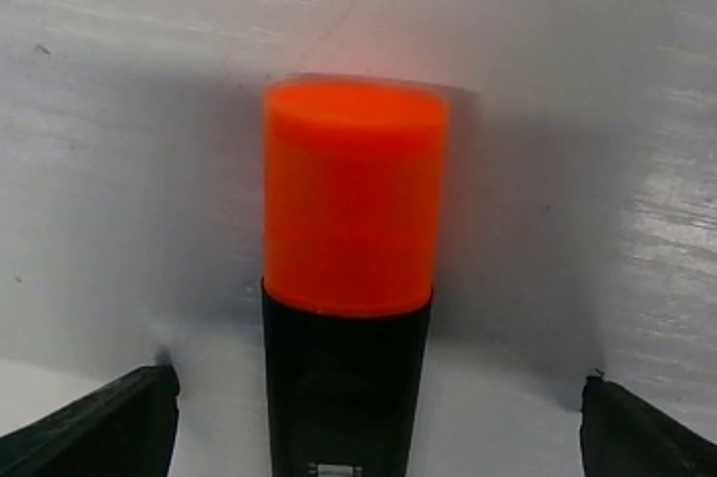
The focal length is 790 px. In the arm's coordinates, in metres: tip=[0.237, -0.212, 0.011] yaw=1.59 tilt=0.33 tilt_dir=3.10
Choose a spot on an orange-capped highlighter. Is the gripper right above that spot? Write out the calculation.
Orange-capped highlighter: pixel (353, 145)
Spot straight below the gripper: (372, 391)
Offset right in the picture ≈ -0.001 m
Offset up in the picture ≈ 0.054 m
Picture right, in the arm's axes = (cos(yaw), sin(yaw)) = (cos(1.59), sin(1.59)) = (-0.019, 1.000)
Picture up, in the arm's axes = (-sin(yaw), cos(yaw)) = (-1.000, -0.019)
Move = offset right * picture right + offset up * picture up = -0.001 * (-0.019, 1.000) + 0.054 * (-1.000, -0.019) = (-0.054, -0.002) m
Goal = tip + move = (0.237, -0.212) + (-0.054, -0.002) = (0.183, -0.214) m
Length of the move = sqrt((-0.054)^2 + (-0.002)^2) = 0.054 m
Lined up (within 0.02 m)? 0.054 >= 0.02, so no
